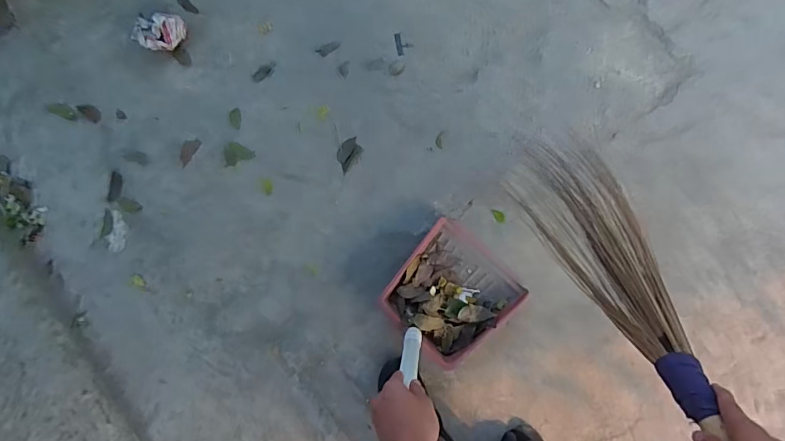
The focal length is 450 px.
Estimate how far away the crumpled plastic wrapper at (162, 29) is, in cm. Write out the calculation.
Endpoints: (131, 33), (187, 33)
Real size ≈ 14.2 cm
Apparent size = 187 - 131 = 56 px
Depth = focal length × real size / apparent size = 450 × 14.2 / 56 = 114.1 cm
